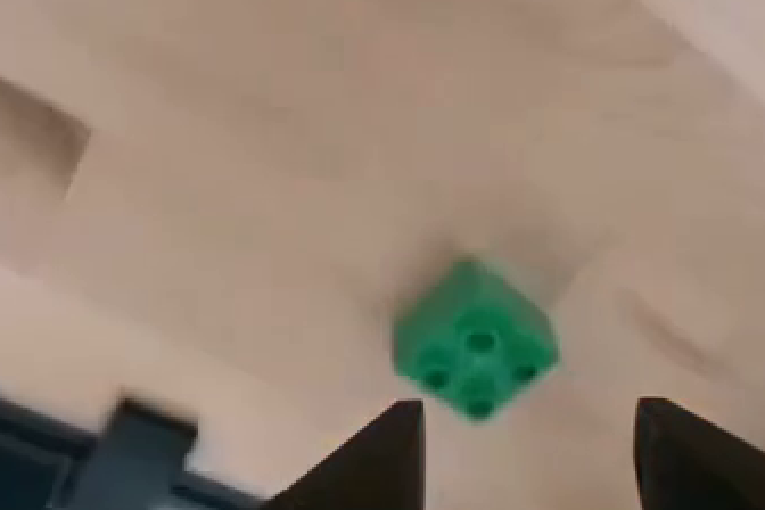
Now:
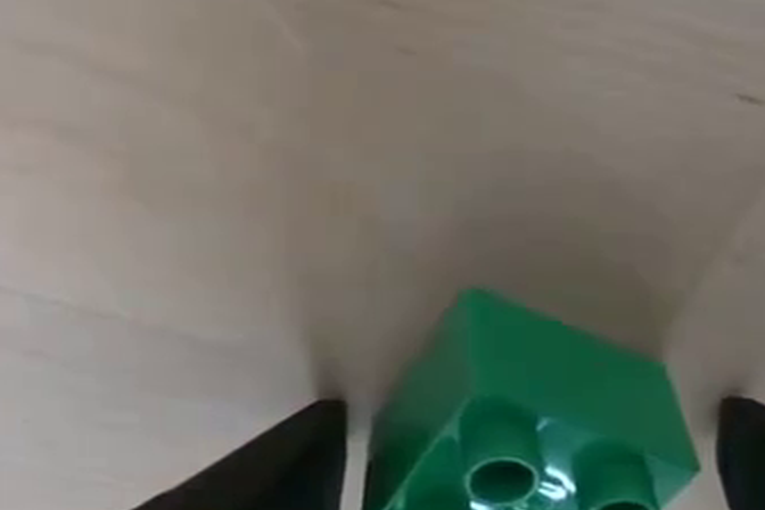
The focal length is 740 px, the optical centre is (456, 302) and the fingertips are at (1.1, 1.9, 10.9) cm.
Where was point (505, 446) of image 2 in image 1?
[486, 326]
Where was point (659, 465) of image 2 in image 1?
[545, 353]
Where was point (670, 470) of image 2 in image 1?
[549, 356]
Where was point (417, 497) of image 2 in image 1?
[425, 352]
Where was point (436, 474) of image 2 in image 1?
[436, 343]
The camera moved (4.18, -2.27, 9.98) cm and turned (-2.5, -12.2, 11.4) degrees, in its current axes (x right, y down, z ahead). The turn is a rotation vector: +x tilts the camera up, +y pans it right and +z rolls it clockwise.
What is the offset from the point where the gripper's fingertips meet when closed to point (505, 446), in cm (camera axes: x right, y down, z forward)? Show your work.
Same point in image 1: (486, 326)
Lens distortion: small
Without the rotation = (486, 326) rotated by (2.5, 12.2, -11.4) degrees = (648, 271)
Shift in y = 271 - 446 = -175 px
Pixels from centre = 271 - 302 = -31 px
Depth = (focal length × move down - pixels from centre × move ahead) / shift = (740 × (-2.27) - (-31) × 9.98) / (-175) = (-1679.8 - (-309.38)) / (-175) = -1370.42 / (-175) = 7.8 cm
Right of the camera = (x - centre x) × depth / focal length = (505 - 456) × 7.8 / 740 = 0.5 cm
Down from the camera = (y - centre y) × depth / focal length = (446 - 302) × 7.8 / 740 = 1.5 cm
Offset = (right, down, depth) - fingertips = (0.5, 1.5, 7.8) - (1.1, 1.9, 10.9) = (-0.6, -0.4, -3.1) cm
Between the fingers? maybe
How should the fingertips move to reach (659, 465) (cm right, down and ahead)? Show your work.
Same point in image 1: (545, 353)
Lens distortion: small
Without the rotation = (545, 353) rotated by (2.5, 12.2, -11.4) degrees = (716, 287)
Shift in y = 287 - 465 = -178 px
Pixels from centre = 287 - 302 = -15 px
Depth = (focal length × move down - pixels from centre × move ahead) / shift = (740 × (-2.27) - (-15) × 9.98) / (-178) = (-1679.8 - (-149.7)) / (-178) = -1530.1 / (-178) = 8.6 cm
Right of the camera = (x - centre x) × depth / focal length = (659 - 456) × 8.6 / 740 = 2.4 cm
Down from the camera = (y - centre y) × depth / focal length = (465 - 302) × 8.6 / 740 = 1.9 cm
Offset = (right, down, depth) - fingertips = (2.4, 1.9, 8.6) - (1.1, 1.9, 10.9) = (1.3, 0.0, -2.3) cm
Between the fingers? yes
